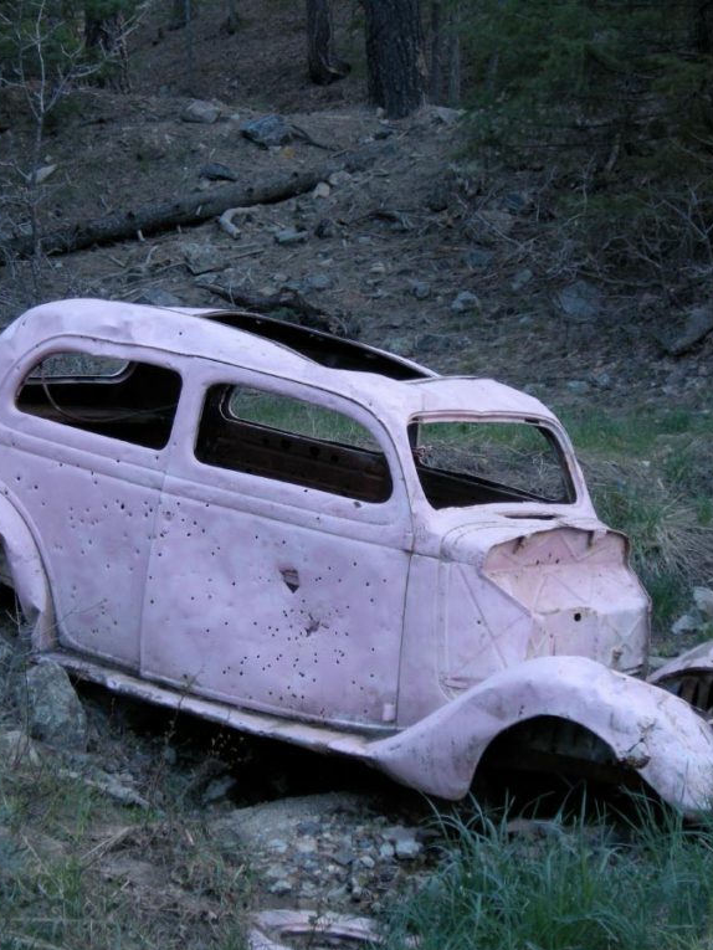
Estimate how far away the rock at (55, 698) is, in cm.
553.9
